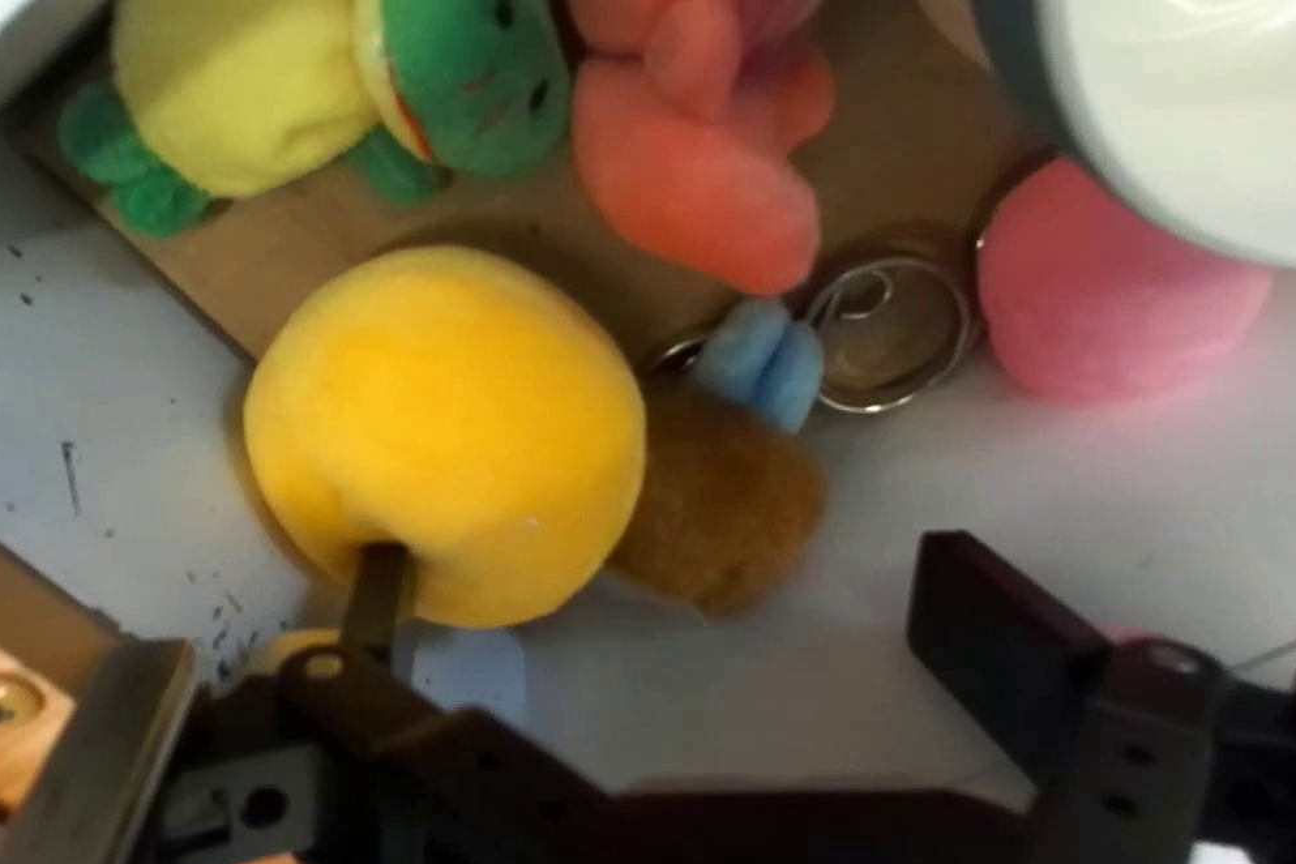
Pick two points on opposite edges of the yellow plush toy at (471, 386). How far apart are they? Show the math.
Real span: about 4.6 cm
Opposite edges: (395, 541), (528, 273)
Span in the image = sqrt((528 - 395)^2 + (541 - 273)^2) = 299 px
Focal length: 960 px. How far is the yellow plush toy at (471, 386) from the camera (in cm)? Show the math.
Depth = focal length * real span / span in the image = 960 * 4.6 / 299 = 14.8 cm
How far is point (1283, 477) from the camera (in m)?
0.139
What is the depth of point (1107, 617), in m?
0.139
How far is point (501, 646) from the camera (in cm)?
19.0
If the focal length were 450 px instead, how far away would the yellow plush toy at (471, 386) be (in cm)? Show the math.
Depth = focal length * real span / span in the image = 450 * 4.6 / 299 = 6.9 cm
